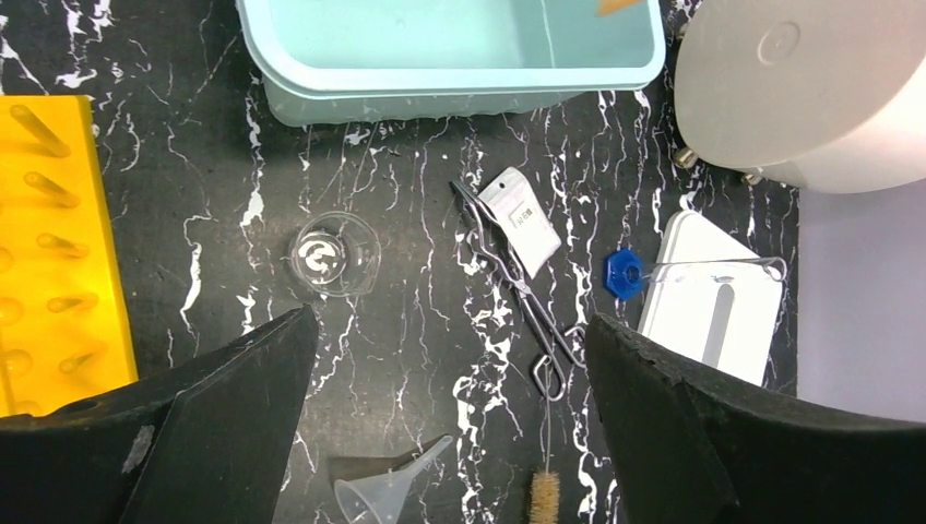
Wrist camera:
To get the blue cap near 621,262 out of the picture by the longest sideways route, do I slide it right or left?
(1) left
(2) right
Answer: (1) left
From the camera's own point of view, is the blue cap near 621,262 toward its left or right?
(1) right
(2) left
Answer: (1) right
